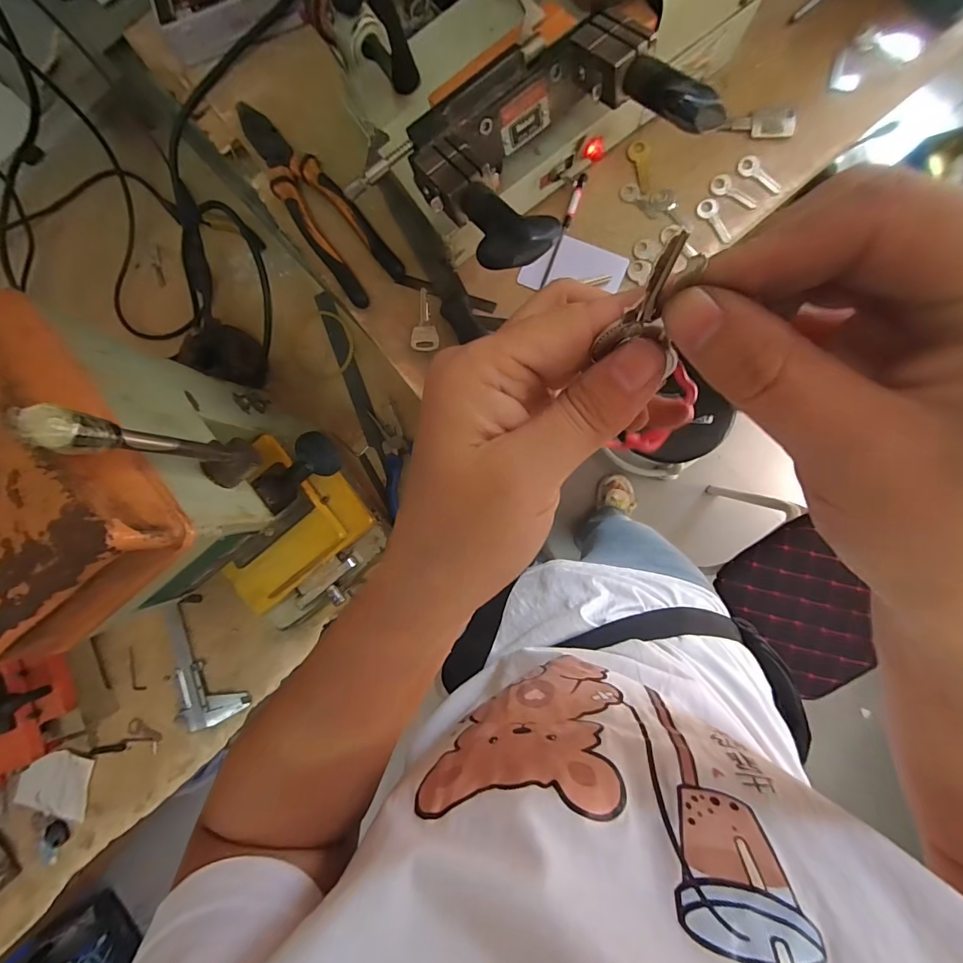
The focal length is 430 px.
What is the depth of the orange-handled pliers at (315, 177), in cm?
39.5
